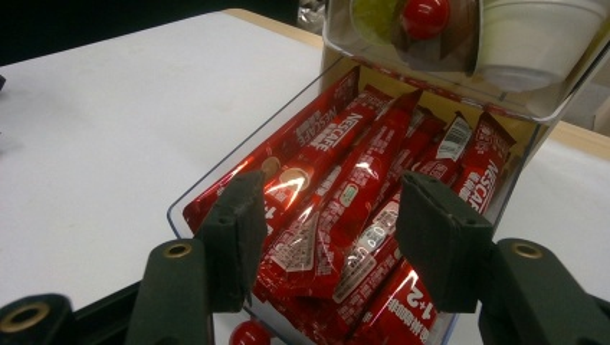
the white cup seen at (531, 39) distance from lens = 12 centimeters.
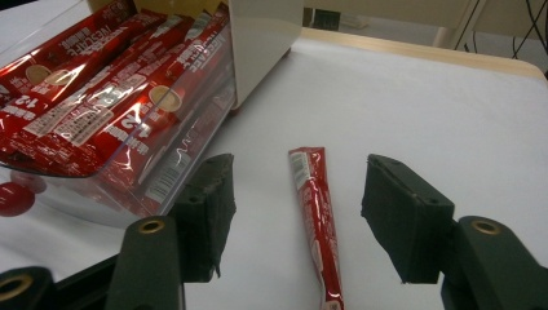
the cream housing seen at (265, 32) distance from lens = 23 centimeters.
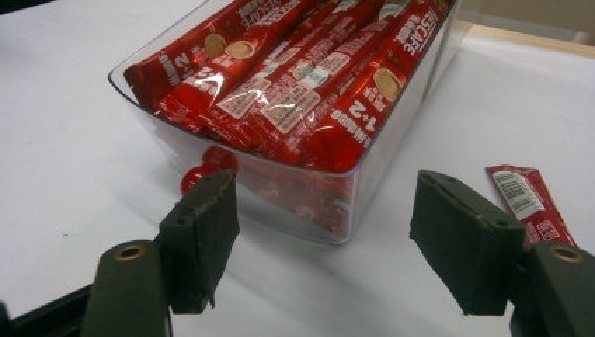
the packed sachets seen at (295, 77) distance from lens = 14 centimeters.
